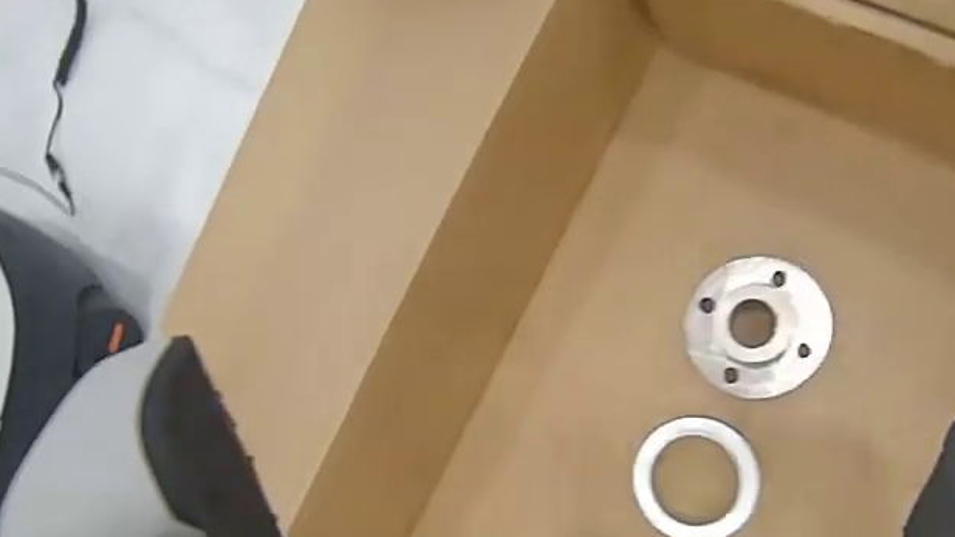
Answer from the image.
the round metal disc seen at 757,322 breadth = 5.6 cm
